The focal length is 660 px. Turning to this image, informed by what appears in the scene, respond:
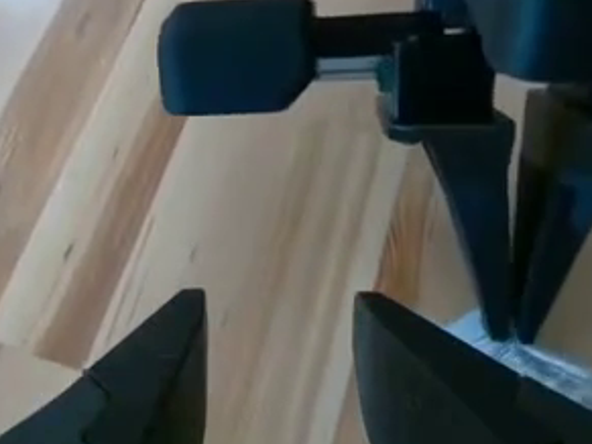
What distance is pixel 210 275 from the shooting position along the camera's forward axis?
0.228 metres

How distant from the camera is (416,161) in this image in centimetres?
23.8

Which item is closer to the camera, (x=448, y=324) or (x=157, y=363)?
(x=157, y=363)

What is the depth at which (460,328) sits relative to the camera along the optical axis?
20.8cm

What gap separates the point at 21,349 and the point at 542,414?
0.198 m

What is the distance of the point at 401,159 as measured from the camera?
239mm

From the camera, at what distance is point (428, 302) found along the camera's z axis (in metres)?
0.214

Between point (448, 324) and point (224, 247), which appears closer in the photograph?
point (448, 324)

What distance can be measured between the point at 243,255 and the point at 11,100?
0.437ft

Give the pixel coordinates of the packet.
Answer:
(572, 379)

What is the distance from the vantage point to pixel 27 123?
0.270m

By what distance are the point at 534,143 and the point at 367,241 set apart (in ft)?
0.231

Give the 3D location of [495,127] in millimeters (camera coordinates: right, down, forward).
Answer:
(46, -22, 157)

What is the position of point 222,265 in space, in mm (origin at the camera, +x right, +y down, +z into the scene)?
(-26, 15, 229)

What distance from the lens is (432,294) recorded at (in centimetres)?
21.6

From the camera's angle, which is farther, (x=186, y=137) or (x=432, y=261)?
(x=186, y=137)

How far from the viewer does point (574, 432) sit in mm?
66

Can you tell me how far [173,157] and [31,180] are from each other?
6.0cm
